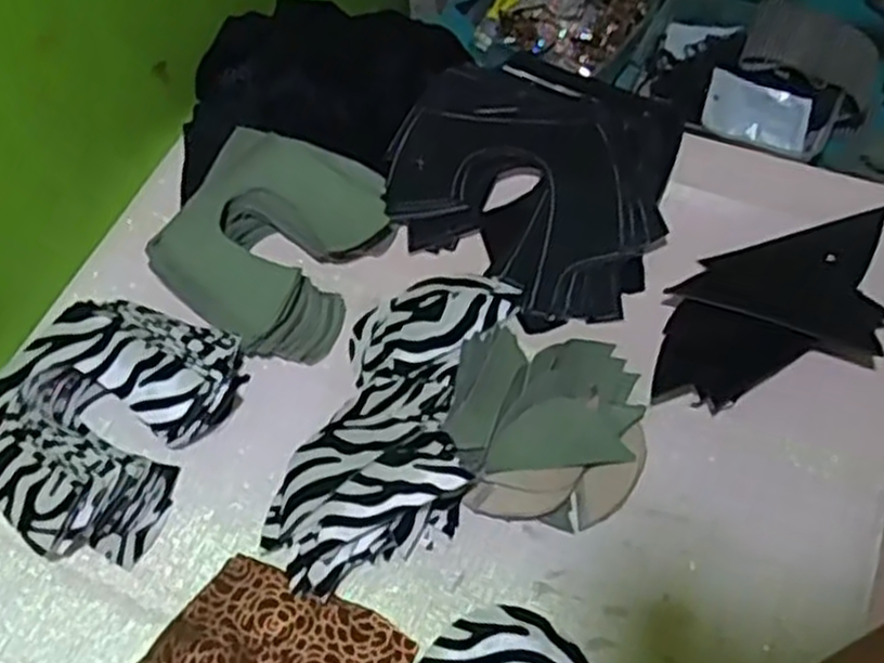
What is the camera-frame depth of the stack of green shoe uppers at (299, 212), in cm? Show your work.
Opposite edges: (347, 160), (247, 355)
True span across the view ≈ 16.8 cm
Span in the image = √((347 − 247)² + (355 − 160)²) = 219 px
Focal length ≈ 860 px
Distance = focal length × true span ÷ span in the image = 860 × 16.8 ÷ 219 = 66.0 cm
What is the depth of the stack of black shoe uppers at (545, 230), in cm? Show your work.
Opposite edges: (386, 175), (671, 175)
True span across the view ≈ 22.7 cm
Span in the image = 671 − 386 = 285 px
Distance = focal length × true span ÷ span in the image = 860 × 22.7 ÷ 285 = 68.5 cm
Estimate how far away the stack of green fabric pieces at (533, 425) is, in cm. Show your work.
Opposite edges: (513, 317), (513, 520)
True span across the view ≈ 13.7 cm
Span in the image = 520 − 317 = 203 px
Distance = focal length × true span ÷ span in the image = 860 × 13.7 ÷ 203 = 58.0 cm
